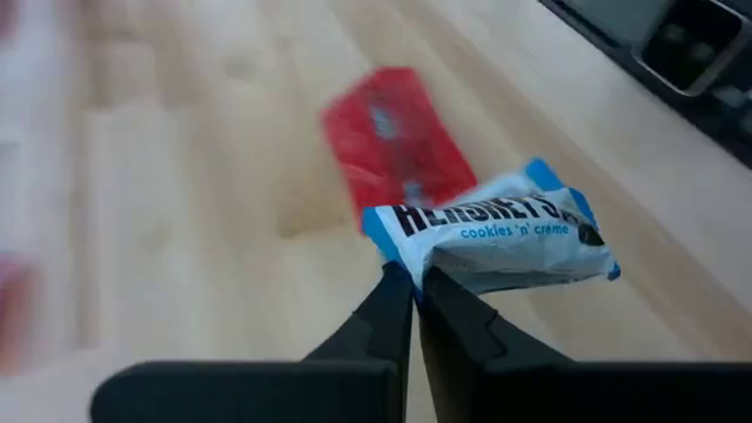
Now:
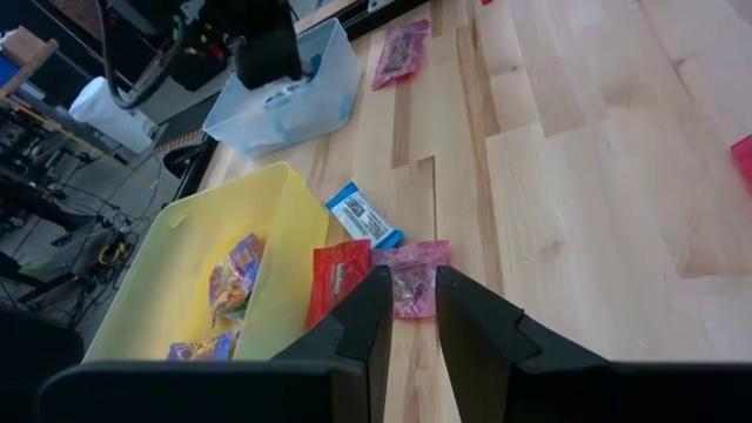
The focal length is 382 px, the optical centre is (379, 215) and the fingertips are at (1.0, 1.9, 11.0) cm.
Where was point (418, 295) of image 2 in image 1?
out of view
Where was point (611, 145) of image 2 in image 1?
[227, 116]
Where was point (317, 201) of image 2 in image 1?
out of view
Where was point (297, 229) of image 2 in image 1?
out of view
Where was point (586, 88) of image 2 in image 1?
[209, 60]
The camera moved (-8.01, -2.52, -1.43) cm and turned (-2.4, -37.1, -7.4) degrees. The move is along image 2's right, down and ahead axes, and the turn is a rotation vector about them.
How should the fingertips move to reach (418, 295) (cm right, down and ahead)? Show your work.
Match in image 1: out of view, so can't triangulate
Depth by eye ≈ 25.4 cm
Right of the camera = (x − centre x) × depth / focal length = (418 − 379) × 25.4 / 382 = 2.6 cm
Down from the camera = (y − centre y) × depth / focal length = (295 − 215) × 25.4 / 382 = 5.3 cm
From the fingertips = (right, down, depth) − fingertips = (2.6, 5.3, 25.4) − (1.0, 1.9, 11.0) = (1.6, 3.4, 14.4) cm
Would the fingertips close on that exact spot? no
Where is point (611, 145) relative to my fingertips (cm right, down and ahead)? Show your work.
Match in image 1: (227, 116)
Lens distortion: small
Corrected for the turn = (227, 116) rotated by (2.4, 37.1, 7.4) degrees = (498, 99)
Parallax in x = 498 − 611 = -113 px
Pixels from centre = 498 − 379 = 119 px
Depth = (focal length × move right − pixels from centre × move ahead) / parallax = (382 × (-8.01) − 119 × (-1.43)) / (-113) = (-3059.82 − (-170.17)) / (-113) = -2889.65 / (-113) = 25.6 cm
Right of the camera ≈ 15.7 cm
Down from the camera ≈ -4.7 cm
From the fingertips = (right, down, depth) − fingertips = (15.7, -4.7, 25.6) − (1.0, 1.9, 11.0) = (14.7, -6.6, 14.6) cm
Would the fingertips close on that exact spot? no
